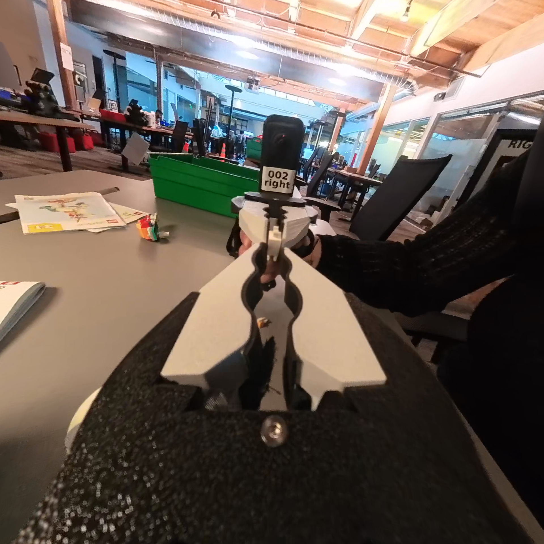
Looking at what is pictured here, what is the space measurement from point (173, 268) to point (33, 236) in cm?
19.7

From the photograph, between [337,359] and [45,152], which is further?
[45,152]

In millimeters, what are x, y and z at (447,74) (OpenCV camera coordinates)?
(3464, -3889, 4505)

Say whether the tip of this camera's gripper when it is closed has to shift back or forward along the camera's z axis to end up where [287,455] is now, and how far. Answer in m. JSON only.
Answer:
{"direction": "back", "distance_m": 0.106}

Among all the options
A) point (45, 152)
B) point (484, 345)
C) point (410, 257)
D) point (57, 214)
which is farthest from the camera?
point (45, 152)

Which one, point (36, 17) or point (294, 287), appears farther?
point (36, 17)

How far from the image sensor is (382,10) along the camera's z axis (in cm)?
383.2

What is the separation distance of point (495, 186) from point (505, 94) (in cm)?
541.5

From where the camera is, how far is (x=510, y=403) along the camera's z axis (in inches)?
8.67

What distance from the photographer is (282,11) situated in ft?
13.93

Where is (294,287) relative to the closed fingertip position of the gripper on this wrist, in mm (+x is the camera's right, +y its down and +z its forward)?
(9, 22, -53)

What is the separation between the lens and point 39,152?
388.1 cm

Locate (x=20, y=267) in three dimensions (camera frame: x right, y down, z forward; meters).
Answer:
(-0.283, -0.005, 0.257)

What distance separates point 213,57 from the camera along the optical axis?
15.967 ft

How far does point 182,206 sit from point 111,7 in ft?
22.90

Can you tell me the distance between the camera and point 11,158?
3.20m

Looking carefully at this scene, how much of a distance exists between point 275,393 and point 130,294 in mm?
192

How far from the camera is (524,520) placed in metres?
0.15

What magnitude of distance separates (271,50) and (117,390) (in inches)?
248.57

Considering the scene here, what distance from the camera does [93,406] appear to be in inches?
2.26

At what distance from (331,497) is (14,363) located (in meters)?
0.24

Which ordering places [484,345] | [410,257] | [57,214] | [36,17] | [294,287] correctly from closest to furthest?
[294,287], [484,345], [410,257], [57,214], [36,17]

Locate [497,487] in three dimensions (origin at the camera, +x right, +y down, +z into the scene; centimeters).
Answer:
(16.1, 15.4, 16.3)

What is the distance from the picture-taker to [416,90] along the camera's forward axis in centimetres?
482.8

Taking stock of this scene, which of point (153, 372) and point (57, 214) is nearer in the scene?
point (153, 372)

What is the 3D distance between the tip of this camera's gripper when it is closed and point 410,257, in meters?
0.28

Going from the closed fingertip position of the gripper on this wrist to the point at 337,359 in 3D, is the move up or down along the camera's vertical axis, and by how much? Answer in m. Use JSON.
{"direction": "down", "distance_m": 0.042}
